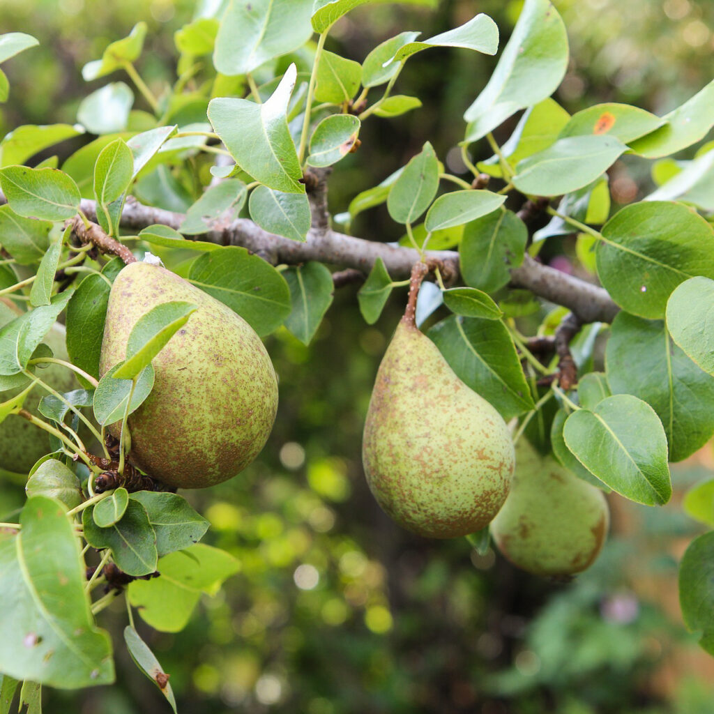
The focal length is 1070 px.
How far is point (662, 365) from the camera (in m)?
0.522
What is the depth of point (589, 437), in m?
0.477
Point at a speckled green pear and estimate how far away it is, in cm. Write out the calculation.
Position in the image: (194, 383)
Edges: (146, 263), (226, 479)
Apparent size = √((226 − 146)² + (479 − 263)²) = 230 px
Actual size ≈ 9.5 cm
Depth = focal length × actual size / apparent size = 1070 × 9.5 / 230 = 44.2 cm
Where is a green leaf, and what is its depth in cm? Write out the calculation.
Position in the image: (261, 136)
Edges: (242, 100), (289, 192)
Apparent size = √((289 − 242)² + (192 − 100)²) = 103 px
Actual size ≈ 4.1 cm
Depth = focal length × actual size / apparent size = 1070 × 4.1 / 103 = 42.6 cm
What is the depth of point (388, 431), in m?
0.499
